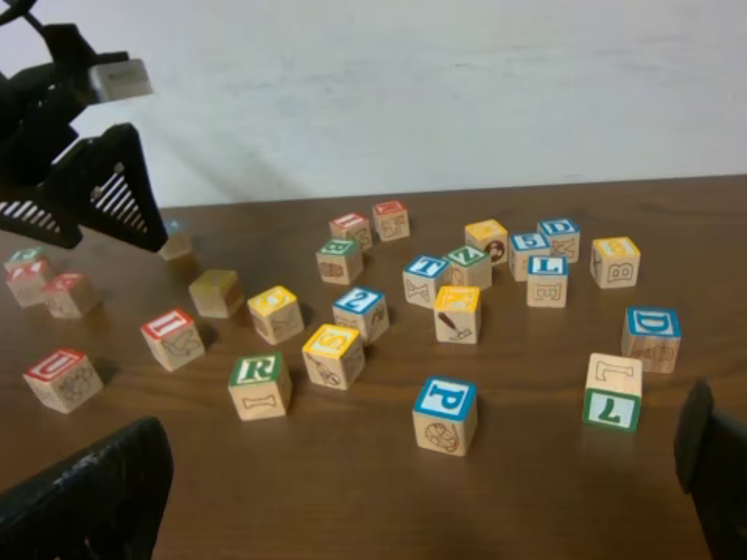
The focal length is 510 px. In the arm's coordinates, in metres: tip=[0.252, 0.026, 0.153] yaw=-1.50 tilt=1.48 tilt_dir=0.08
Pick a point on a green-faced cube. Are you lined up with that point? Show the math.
Green-faced cube: pixel (260, 388)
Where the gripper would land if lowered straight down: below the picture
Gap right in the picture ≈ -0.117 m
Gap up in the picture ≈ 0.173 m
Picture right, in the arm's axes = (cos(yaw), sin(yaw)) = (cos(-1.50), sin(-1.50)) = (0.071, -0.997)
Picture up, in the arm's axes = (-sin(yaw), cos(yaw)) = (0.997, 0.071)
Move = gap right * picture right + gap up * picture up = -0.117 * (0.071, -0.997) + 0.173 * (0.997, 0.071) = (0.164, 0.129) m
New position = tip + move = (0.252, 0.026) + (0.164, 0.129) = (0.416, 0.155) m
Length of the move = sqrt(0.164^2 + 0.129^2) = 0.209 m
Lined up (within 0.02 m)? 0.209 >= 0.02, so no
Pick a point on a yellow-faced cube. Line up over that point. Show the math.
Yellow-faced cube: pixel (333, 349)
Where the gripper would land if lowered straight down: below the picture
Gap right in the picture ≈ -0.073 m
Gap up in the picture ≈ 0.199 m
Picture right, in the arm's axes = (cos(yaw), sin(yaw)) = (cos(-1.50), sin(-1.50)) = (0.071, -0.997)
Picture up, in the arm's axes = (-sin(yaw), cos(yaw)) = (0.997, 0.071)
Move = gap right * picture right + gap up * picture up = -0.073 * (0.071, -0.997) + 0.199 * (0.997, 0.071) = (0.193, 0.087) m
New position = tip + move = (0.252, 0.026) + (0.193, 0.087) = (0.445, 0.113) m
Length of the move = sqrt(0.193^2 + 0.087^2) = 0.212 m
Lined up to begin with (within 0.02 m)? 0.212 >= 0.02, so no
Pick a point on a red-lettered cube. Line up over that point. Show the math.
Red-lettered cube: pixel (63, 380)
Where the gripper would land if lowered straight down: below the picture
Gap right in the picture ≈ -0.260 m
Gap up in the picture ≈ 0.192 m
Picture right, in the arm's axes = (cos(yaw), sin(yaw)) = (cos(-1.50), sin(-1.50)) = (0.071, -0.997)
Picture up, in the arm's axes = (-sin(yaw), cos(yaw)) = (0.997, 0.071)
Move = gap right * picture right + gap up * picture up = -0.260 * (0.071, -0.997) + 0.192 * (0.997, 0.071) = (0.173, 0.273) m
New position = tip + move = (0.252, 0.026) + (0.173, 0.273) = (0.425, 0.299) m
Length of the move = sqrt(0.173^2 + 0.273^2) = 0.323 m
Lined up to begin with (within 0.02 m)? 0.323 >= 0.02, so no
